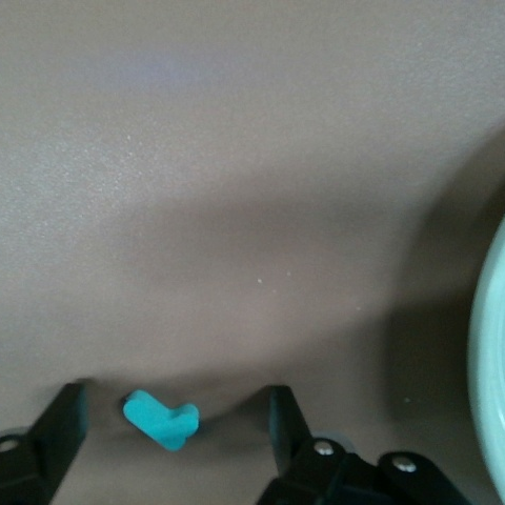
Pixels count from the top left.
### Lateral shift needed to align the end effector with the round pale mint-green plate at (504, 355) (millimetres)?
104 mm to the right

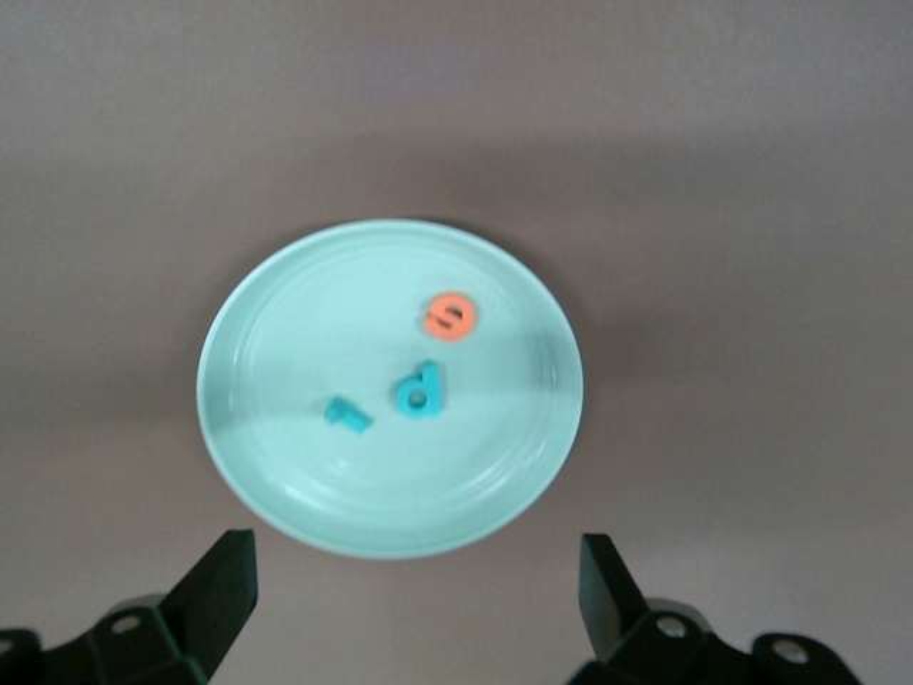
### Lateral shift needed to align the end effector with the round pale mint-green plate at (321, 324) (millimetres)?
60 mm to the left

